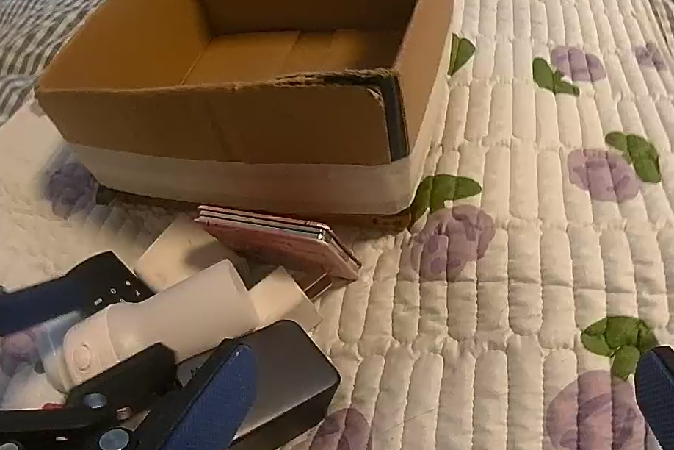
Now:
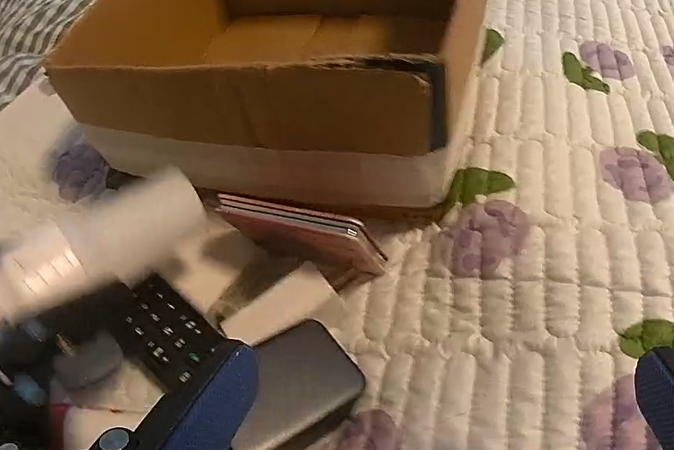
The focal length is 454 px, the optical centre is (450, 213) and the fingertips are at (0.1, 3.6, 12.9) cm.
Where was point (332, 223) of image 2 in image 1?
[305, 229]
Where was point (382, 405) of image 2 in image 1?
[355, 404]
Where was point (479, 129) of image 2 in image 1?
[449, 136]
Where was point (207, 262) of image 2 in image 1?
[188, 270]
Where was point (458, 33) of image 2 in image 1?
[413, 46]
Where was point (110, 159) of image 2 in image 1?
[99, 177]
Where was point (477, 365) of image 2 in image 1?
[444, 364]
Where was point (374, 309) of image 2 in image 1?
[347, 314]
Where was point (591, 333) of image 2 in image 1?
[554, 330]
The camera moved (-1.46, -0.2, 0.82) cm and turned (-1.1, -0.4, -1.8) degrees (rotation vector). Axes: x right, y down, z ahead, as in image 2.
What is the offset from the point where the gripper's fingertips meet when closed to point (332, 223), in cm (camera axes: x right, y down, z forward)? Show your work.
In image 1: (305, 229)
Lens distortion: too large to triangulate
Depth by eye ≈ 18.2 cm
Right of the camera = (x − centre x) × depth ÷ focal length = (332 − 450) × 18.2 ÷ 454 = -4.7 cm
Down from the camera = (y − centre y) × depth ÷ focal length = (223 − 213) × 18.2 ÷ 454 = 0.4 cm
Offset = (right, down, depth) − fingertips = (-4.7, 0.4, 18.2) − (0.1, 3.6, 12.9) = (-4.8, -3.2, 5.3) cm
Between the fingers? no
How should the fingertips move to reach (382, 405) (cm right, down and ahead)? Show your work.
In image 1: (355, 404)
Lens distortion: too large to triangulate
Depth by eye ≈ 18.2 cm
Right of the camera ≈ -2.9 cm
Down from the camera ≈ 8.3 cm
Offset = (right, down, depth) − fingertips = (-2.9, 8.3, 18.2) − (0.1, 3.6, 12.9) = (-3.0, 4.7, 5.3) cm
Between the fingers? no
